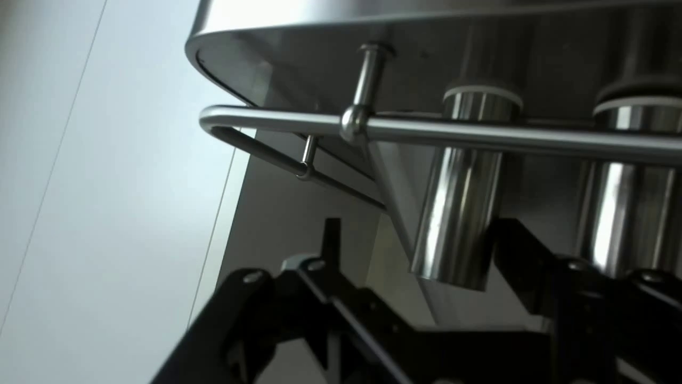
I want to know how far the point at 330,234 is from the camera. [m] It's about 0.143 m away.
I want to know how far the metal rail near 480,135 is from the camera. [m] It's about 0.125 m away.
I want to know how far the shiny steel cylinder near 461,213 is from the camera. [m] It's about 0.150 m away.
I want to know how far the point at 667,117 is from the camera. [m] It's about 0.132 m away.
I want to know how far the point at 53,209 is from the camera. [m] It's about 0.459 m away.
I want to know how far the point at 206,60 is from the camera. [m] It's about 0.195 m away.
